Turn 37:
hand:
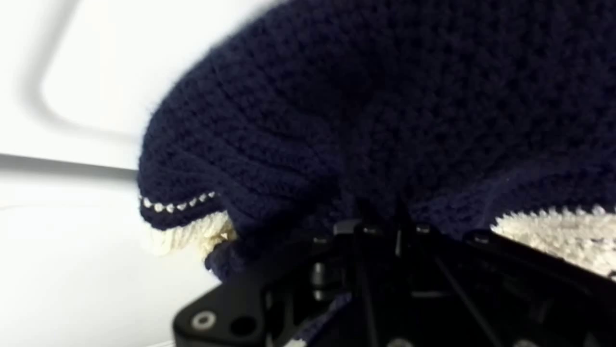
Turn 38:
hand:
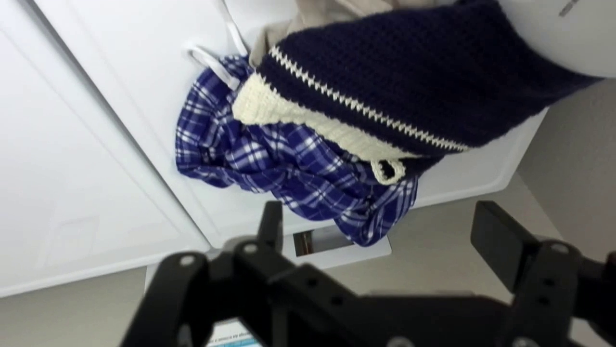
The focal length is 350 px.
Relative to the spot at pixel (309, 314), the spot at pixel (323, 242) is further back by 29.0 inches.
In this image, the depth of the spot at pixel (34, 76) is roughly 16.2 inches.
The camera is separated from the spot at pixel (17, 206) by 22.6 inches.
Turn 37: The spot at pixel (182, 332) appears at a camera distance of 3.2 inches.
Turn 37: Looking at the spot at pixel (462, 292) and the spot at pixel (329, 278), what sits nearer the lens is the spot at pixel (462, 292).
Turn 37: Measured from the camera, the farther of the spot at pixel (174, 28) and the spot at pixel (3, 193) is the spot at pixel (3, 193).
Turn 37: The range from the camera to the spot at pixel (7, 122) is 6.5 inches.
